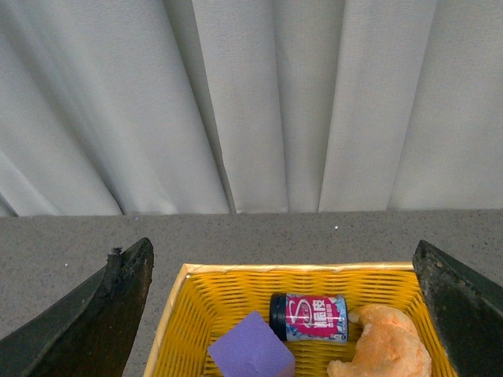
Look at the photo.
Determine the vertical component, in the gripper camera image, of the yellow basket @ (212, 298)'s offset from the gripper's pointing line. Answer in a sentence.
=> The gripper's vertical error to the yellow basket @ (212, 298), expressed in its own frame, is 8.7 inches down.
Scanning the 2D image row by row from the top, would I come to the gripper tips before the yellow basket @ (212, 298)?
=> Yes.
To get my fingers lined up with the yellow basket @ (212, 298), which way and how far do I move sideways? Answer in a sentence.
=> For the fingers to line up with the yellow basket @ (212, 298), the hand should shift 2.1 inches to the left.
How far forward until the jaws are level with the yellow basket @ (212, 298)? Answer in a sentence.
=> The along-axis distance from the fingertips to the yellow basket @ (212, 298) works out to 6.9 inches.
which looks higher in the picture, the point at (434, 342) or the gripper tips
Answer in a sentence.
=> In the picture, the gripper tips appear higher than the point at (434, 342).
